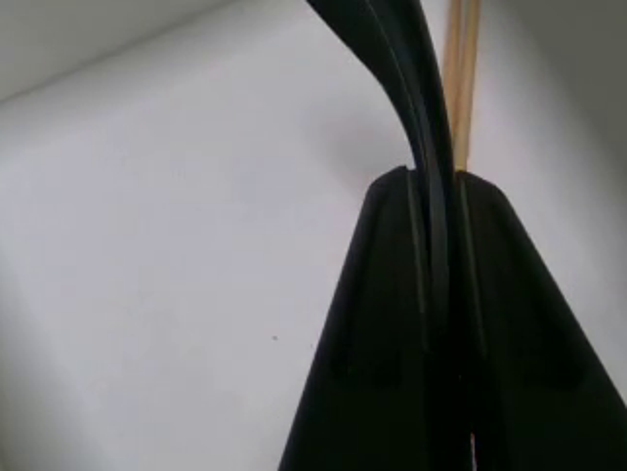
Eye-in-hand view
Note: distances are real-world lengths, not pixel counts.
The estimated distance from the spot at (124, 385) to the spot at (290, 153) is 11.1 cm.
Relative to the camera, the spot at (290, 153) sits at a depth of 27.0 cm.
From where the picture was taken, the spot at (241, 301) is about 25.8 cm away.
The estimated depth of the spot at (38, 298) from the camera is 25.9 cm.
